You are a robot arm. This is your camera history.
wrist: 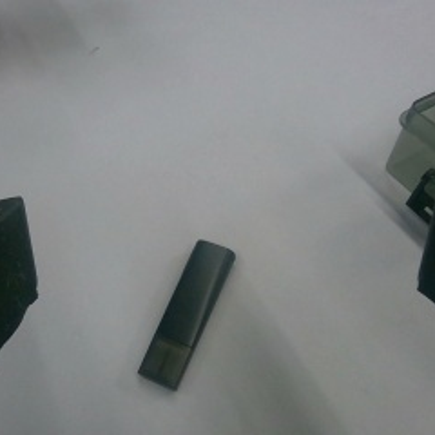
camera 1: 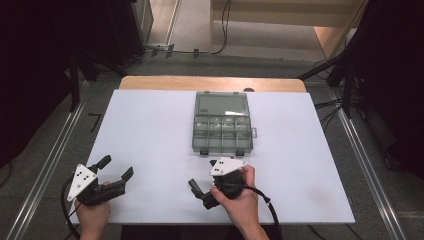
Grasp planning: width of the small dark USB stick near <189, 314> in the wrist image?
17 mm
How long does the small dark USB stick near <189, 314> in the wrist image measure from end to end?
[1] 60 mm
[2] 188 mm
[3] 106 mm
1
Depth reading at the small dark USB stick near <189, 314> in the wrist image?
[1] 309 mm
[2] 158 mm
2
